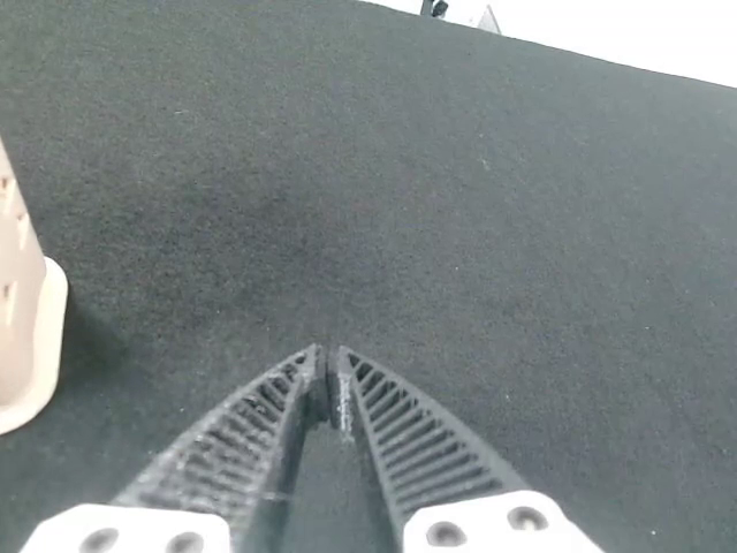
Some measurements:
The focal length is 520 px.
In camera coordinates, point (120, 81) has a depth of 26.1 cm.
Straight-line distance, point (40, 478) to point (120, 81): 18.9 cm.
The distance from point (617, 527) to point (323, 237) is 15.6 cm.
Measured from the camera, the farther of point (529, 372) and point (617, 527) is point (529, 372).
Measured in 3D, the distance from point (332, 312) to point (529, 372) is 8.3 cm.
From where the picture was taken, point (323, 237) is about 23.1 cm away.
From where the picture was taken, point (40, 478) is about 15.9 cm away.
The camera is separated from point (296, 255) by 22.3 cm.
